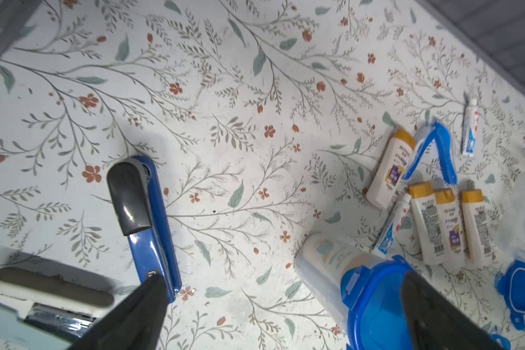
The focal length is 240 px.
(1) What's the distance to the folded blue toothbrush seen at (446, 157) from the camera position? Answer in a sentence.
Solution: I'd say 41.3 cm.
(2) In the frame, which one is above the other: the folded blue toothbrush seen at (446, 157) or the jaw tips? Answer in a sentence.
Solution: The folded blue toothbrush seen at (446, 157) appears above the jaw tips in the frame.
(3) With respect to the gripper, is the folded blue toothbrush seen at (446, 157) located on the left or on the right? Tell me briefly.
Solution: Right, as far as I can tell.
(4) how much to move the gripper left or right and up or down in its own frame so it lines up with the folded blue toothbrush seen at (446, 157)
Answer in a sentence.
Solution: Shift 28.7 cm right and 11.1 cm down.
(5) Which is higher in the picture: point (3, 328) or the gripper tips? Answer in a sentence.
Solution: In the picture, the gripper tips appear higher than point (3, 328).
